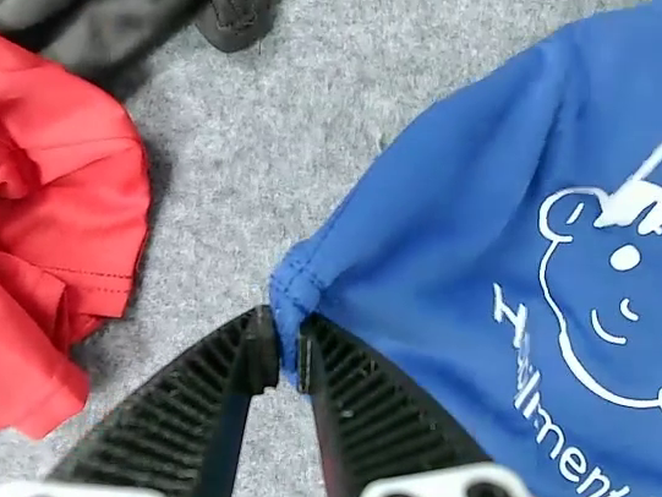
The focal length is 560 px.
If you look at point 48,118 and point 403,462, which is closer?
point 403,462

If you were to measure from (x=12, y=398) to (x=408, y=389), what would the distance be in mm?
176

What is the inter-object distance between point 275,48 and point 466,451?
7.82 inches

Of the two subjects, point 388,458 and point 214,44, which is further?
point 214,44

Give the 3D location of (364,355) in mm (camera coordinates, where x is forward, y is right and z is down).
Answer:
(112, 7, 21)

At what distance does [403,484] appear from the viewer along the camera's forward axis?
3.02 inches

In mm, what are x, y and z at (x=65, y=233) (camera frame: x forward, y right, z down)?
(228, -111, -6)

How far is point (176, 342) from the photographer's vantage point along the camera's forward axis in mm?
248

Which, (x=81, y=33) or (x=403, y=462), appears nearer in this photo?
(x=403, y=462)

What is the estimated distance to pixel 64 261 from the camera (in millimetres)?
228

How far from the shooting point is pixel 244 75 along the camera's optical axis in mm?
240

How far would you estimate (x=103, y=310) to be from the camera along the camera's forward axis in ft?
0.769

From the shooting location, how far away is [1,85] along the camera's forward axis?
0.194m

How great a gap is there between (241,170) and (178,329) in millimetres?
77

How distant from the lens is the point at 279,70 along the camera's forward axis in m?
0.241

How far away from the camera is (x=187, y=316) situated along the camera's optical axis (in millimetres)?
247

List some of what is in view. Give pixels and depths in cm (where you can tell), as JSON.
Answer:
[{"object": "blue shirt", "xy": [515, 190]}, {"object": "red shirt", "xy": [14, 216], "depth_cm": 22.0}]
